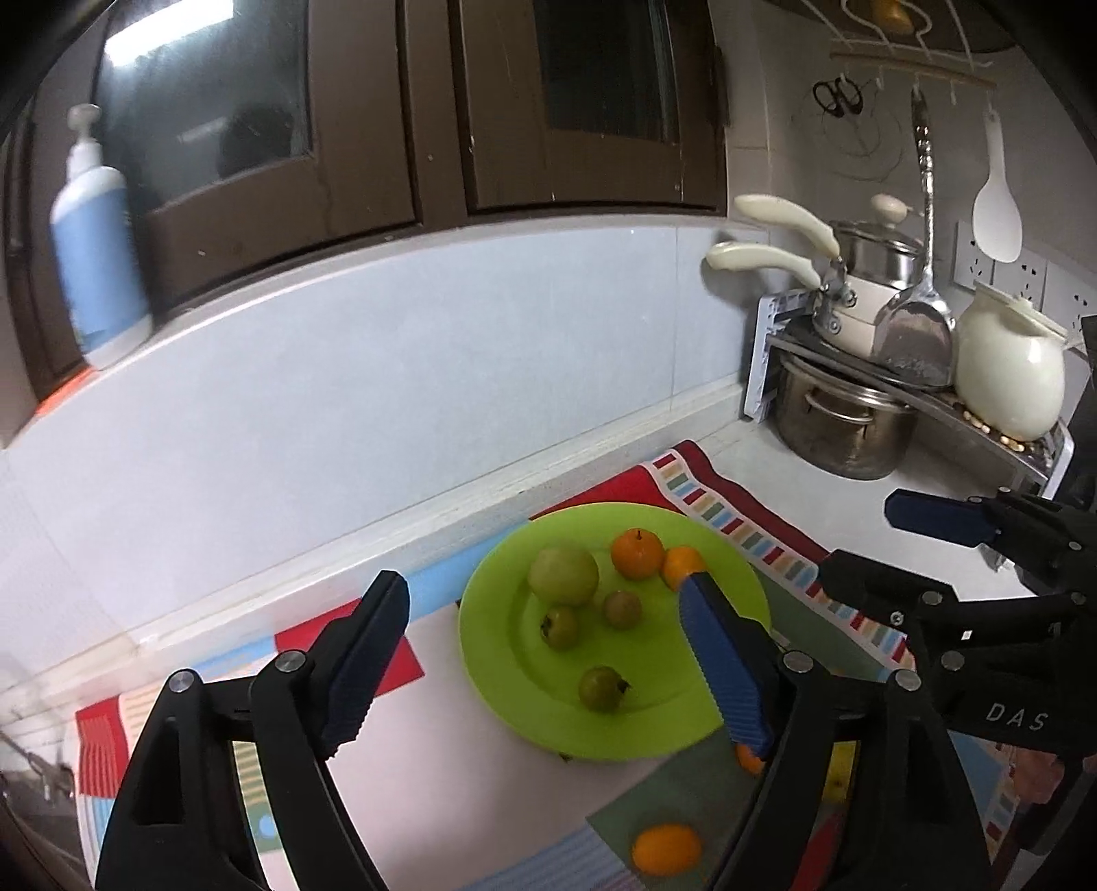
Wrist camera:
The horizontal direction the pot at 840,425 must move in the image to reach the large green fruit at 565,570 is left.
To reach the pot at 840,425, the small orange at 637,549 would have to move horizontally in the image, toward the right.
For the green plate at 527,682 versus the pot at 840,425 in the camera frame, the vertical direction is down.
Vertical direction in the photo, the pot at 840,425 to the large green fruit at 565,570: down.
direction to move the pot at 840,425 to reach the green plate at 527,682, left or right: left
the depth move for the green plate at 527,682 to reach the pot at 840,425, relative to the camera, is farther
